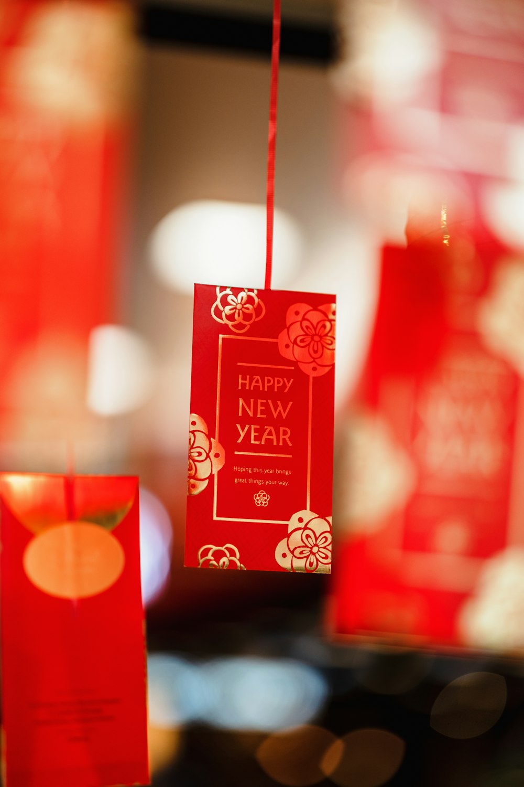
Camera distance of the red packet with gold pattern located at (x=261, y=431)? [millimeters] 742 mm.
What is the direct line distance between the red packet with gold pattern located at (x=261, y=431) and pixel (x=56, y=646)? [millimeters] 175 mm.
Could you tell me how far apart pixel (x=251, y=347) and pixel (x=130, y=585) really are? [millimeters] 161 mm.
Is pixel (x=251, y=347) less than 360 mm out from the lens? No.
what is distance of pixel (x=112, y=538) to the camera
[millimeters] 759 mm.
